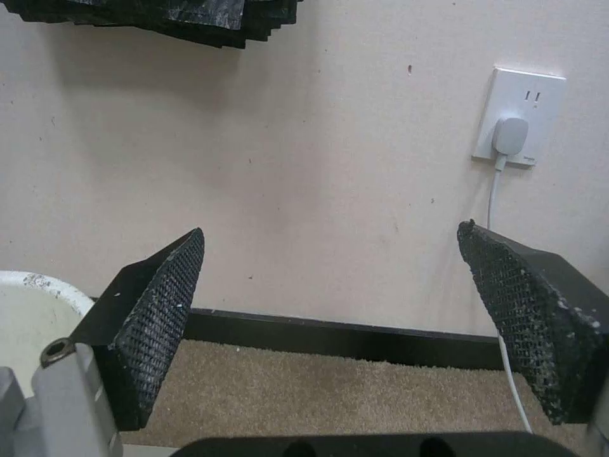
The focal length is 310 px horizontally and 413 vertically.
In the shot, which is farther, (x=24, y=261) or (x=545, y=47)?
(x=24, y=261)

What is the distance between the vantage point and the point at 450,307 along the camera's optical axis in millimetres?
555

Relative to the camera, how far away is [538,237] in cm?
49.9

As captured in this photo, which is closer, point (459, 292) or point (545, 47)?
point (545, 47)

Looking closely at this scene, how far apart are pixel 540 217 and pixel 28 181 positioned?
31.89 inches

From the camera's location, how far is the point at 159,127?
0.446m

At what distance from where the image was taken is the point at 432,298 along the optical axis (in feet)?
1.793

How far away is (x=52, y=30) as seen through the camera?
399 millimetres

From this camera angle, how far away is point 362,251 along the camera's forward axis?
511mm

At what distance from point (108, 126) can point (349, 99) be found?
0.350 m

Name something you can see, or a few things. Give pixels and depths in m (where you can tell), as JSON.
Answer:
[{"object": "white wall socket", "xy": [519, 112], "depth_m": 0.402}, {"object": "plugged-in cable", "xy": [509, 372]}]

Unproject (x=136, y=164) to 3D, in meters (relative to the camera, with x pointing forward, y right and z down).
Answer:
(0.467, -0.256, -0.074)

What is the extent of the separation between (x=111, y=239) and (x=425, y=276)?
1.760 feet

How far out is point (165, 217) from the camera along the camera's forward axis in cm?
49.9

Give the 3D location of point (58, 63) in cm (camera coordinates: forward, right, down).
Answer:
(41.5, -33.4, -16.9)

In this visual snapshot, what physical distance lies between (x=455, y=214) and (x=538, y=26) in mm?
208

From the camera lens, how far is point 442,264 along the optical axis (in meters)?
0.518
